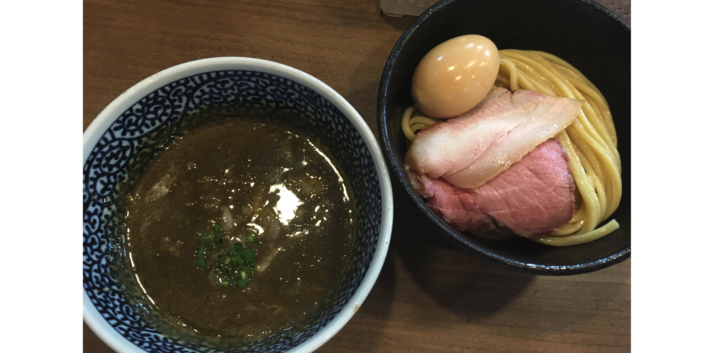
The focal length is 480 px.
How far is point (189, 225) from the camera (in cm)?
27.7
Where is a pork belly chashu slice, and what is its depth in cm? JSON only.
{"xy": [489, 136], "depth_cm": 27.7}
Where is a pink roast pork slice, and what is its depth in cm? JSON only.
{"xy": [509, 195], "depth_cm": 27.4}
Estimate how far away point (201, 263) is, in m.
0.271
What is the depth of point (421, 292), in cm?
30.1
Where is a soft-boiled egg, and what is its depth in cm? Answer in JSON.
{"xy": [455, 76], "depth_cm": 27.2}
